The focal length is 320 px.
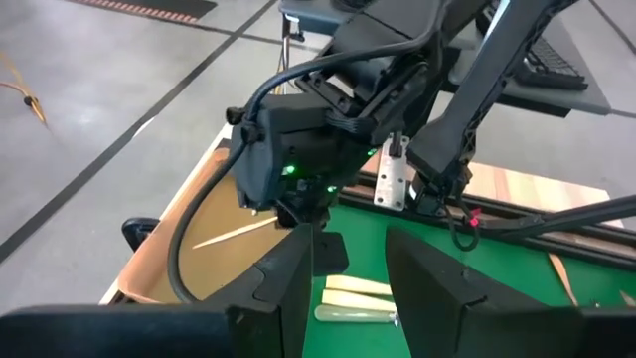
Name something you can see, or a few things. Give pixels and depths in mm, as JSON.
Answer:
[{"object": "tan tray", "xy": [221, 268], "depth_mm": 446}]

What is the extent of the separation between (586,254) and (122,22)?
3.426 meters

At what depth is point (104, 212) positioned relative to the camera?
1.492 meters

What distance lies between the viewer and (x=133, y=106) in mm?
2007

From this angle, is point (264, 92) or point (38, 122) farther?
point (38, 122)

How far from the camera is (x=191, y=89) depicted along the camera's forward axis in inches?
85.31

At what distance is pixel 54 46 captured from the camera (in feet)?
7.833

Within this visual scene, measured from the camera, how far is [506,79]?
361 millimetres

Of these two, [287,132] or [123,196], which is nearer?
[287,132]

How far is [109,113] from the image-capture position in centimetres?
194.6

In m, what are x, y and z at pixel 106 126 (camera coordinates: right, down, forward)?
(-1.256, -0.324, 1.872)

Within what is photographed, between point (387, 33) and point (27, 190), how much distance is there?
1968mm

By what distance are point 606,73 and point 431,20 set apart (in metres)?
3.289

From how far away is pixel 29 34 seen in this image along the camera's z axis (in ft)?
8.080

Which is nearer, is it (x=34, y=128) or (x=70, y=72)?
(x=34, y=128)

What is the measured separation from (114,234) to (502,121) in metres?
2.292

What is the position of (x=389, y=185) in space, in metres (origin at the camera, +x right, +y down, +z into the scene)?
(0.116, 0.006, 0.550)

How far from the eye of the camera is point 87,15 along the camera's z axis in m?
2.772
